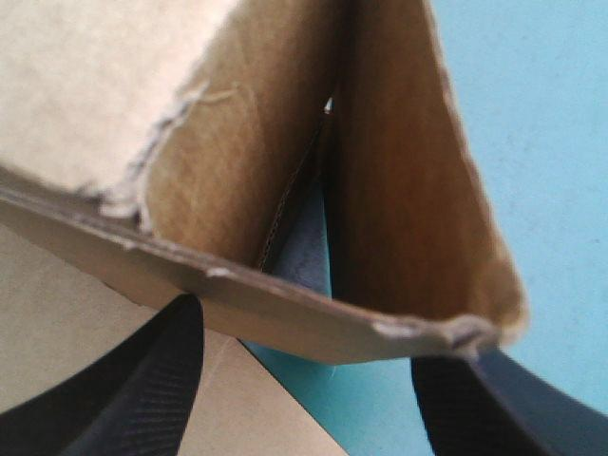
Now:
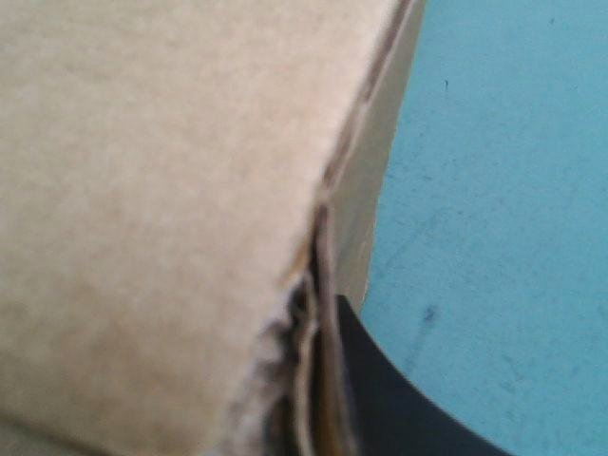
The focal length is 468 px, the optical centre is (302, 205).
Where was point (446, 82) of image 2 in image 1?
out of view
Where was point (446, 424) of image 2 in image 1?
on the gripper
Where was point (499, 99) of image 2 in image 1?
out of view
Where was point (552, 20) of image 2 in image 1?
out of view
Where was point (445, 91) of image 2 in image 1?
out of view
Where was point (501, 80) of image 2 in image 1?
out of view
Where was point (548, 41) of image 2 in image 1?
out of view
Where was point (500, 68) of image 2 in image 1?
out of view
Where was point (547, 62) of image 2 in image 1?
out of view
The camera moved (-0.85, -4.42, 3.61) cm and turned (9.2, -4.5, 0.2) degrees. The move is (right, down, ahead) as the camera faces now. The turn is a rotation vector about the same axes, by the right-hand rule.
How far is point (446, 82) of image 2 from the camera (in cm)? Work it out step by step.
Same point in image 1: out of view, so can't triangulate
Depth ≈ 28.4 cm
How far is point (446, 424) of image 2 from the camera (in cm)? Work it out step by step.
Same point in image 1: it moves with the camera, so can't triangulate
Depth ≈ 6.8 cm
